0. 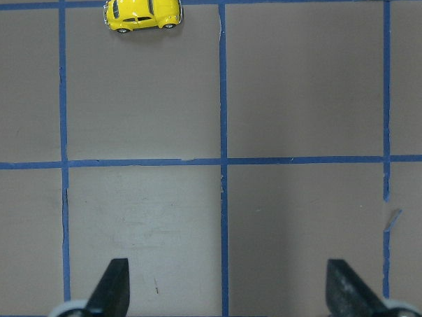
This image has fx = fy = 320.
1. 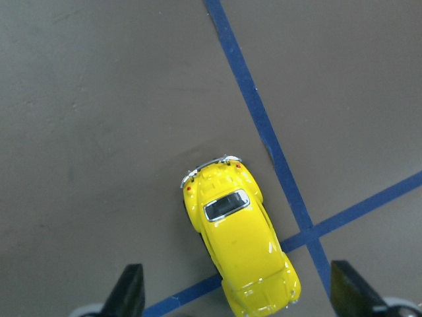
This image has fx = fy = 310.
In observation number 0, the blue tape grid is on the left.
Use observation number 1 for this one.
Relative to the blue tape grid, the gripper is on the left.
